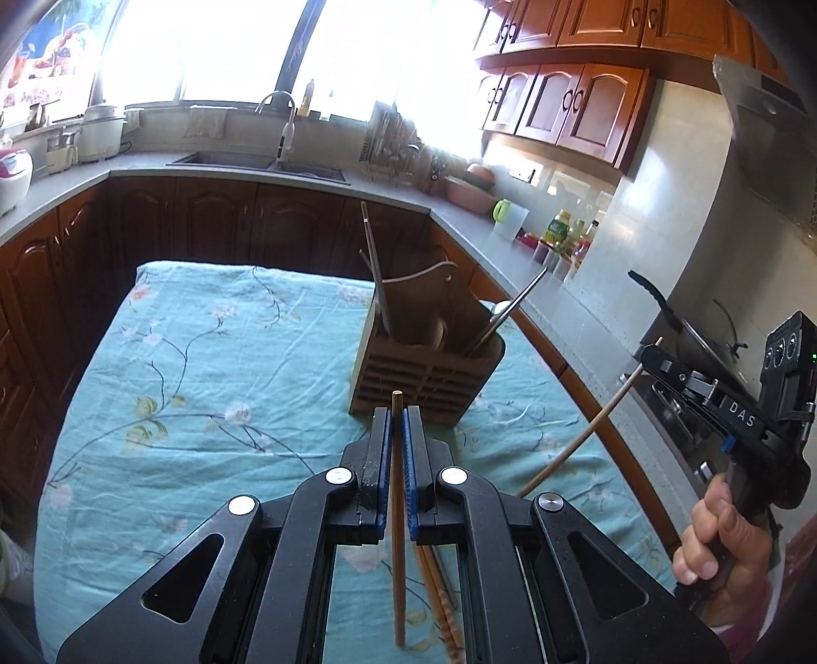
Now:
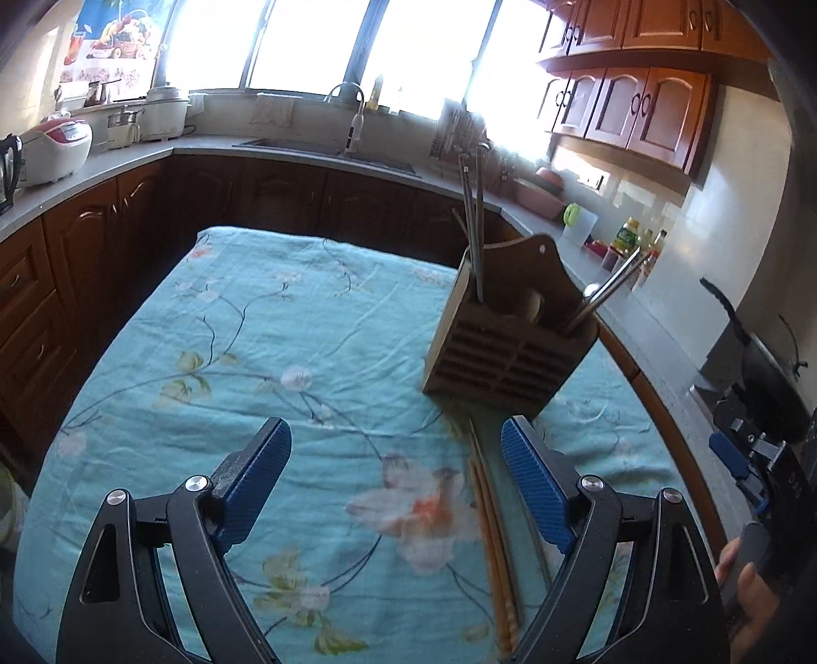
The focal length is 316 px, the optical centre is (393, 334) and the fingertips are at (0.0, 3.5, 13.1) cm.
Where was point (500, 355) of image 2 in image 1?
[413, 379]
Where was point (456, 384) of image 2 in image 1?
[376, 405]
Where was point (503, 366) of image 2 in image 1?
[416, 387]
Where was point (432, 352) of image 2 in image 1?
[354, 375]
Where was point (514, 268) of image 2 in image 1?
[422, 295]
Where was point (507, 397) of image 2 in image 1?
[426, 411]
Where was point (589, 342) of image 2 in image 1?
[496, 358]
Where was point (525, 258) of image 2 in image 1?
[431, 286]
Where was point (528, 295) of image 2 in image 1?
[434, 323]
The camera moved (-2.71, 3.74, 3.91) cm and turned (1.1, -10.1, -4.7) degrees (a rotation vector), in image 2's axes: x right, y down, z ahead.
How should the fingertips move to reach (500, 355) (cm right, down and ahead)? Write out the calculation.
In image 1: (413, 379)
Lens distortion: too large to triangulate
Depth ≈ 28.8 cm
Right of the camera ≈ 10.2 cm
Down from the camera ≈ 2.0 cm
Offset = (right, down, depth) − fingertips = (10.2, 2.0, 28.8) − (0.0, 3.5, 13.1) = (10.2, -1.5, 15.7) cm
Is that point where the fingertips would close? no
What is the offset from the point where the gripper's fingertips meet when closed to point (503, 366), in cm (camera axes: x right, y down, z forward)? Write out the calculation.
In image 1: (416, 387)
Lens distortion: too large to triangulate
Depth ≈ 29.5 cm
Right of the camera ≈ 10.8 cm
Down from the camera ≈ 3.2 cm
Offset = (right, down, depth) − fingertips = (10.8, 3.2, 29.5) − (0.0, 3.5, 13.1) = (10.8, -0.3, 16.4) cm
Is that point where the fingertips would close? no
